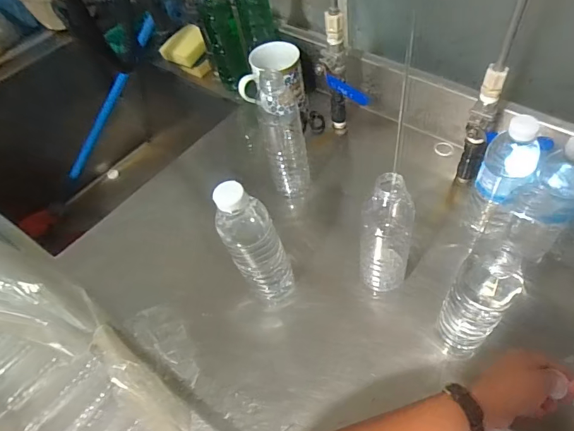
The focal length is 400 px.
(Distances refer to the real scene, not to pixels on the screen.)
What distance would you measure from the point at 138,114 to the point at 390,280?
1.048m

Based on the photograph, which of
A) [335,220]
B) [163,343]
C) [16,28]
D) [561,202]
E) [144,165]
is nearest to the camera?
[561,202]

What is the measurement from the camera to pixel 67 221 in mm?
1216

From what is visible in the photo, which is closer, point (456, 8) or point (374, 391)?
point (374, 391)

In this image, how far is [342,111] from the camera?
28.84 inches

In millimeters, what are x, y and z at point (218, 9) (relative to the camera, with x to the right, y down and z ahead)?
(-109, -350, 735)

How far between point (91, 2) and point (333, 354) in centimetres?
98.8

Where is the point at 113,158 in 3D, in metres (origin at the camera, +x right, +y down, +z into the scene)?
(-0.503, -0.164, 1.303)

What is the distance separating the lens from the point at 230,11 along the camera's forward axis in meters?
0.760

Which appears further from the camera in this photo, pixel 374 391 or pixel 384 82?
pixel 384 82

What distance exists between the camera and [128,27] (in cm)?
98.7

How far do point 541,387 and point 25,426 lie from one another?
0.893 m

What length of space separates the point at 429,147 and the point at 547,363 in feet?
1.342

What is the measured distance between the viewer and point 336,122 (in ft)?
2.425

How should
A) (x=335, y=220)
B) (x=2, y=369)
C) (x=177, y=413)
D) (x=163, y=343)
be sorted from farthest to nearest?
(x=2, y=369)
(x=335, y=220)
(x=163, y=343)
(x=177, y=413)

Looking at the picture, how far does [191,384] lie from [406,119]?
1.807 feet

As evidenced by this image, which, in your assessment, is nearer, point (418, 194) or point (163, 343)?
point (163, 343)

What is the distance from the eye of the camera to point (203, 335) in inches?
22.18

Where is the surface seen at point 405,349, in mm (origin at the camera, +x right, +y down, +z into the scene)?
(171, 190, 541)

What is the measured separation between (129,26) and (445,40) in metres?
0.698

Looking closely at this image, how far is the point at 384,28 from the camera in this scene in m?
0.747

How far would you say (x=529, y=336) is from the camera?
1.494 feet

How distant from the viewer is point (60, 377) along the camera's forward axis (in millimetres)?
839
